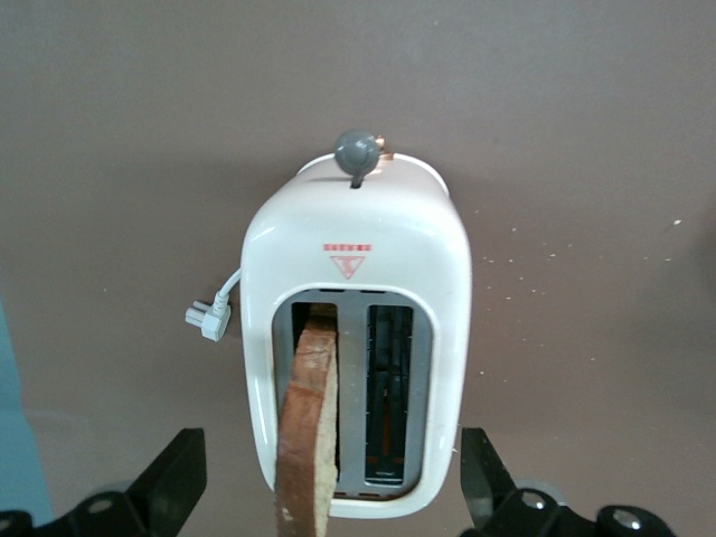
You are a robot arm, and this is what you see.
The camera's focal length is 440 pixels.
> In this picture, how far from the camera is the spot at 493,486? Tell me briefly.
Close to 4.5 inches.
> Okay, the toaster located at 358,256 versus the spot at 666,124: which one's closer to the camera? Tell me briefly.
The nearer one is the toaster located at 358,256.
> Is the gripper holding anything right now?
No, it doesn't appear to be holding anything.
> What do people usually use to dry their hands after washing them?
A towel.
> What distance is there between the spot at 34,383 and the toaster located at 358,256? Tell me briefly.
They're about 17.8 inches apart.
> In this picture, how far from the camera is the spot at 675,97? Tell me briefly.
That's 13.0 inches.
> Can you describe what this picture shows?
A white toaster sits on a plain brownish-grey surface, with a slice of bread resting partly in its left slot and the other slot empty. A white plug lies to its left, small crumbs are scattered to its right, and a bit of something blue shows at the left edge. Two black gripper fingers reach in from the bottom corners.
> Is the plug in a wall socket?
No, it's lying loose on the surface.
